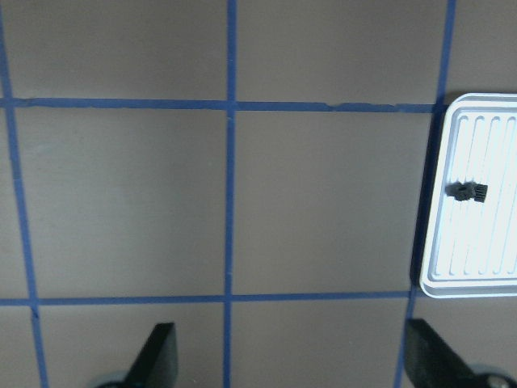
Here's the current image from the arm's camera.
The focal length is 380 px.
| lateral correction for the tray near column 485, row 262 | Right. |
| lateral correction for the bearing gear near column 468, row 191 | Right. |
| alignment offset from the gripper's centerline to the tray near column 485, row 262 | Right 28.0 cm and down 6.7 cm. |
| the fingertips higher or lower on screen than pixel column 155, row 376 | Higher. |
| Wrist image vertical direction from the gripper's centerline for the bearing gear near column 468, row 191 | Up. |
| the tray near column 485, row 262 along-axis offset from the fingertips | 32.4 cm. |
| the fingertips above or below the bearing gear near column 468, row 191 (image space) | Below. |
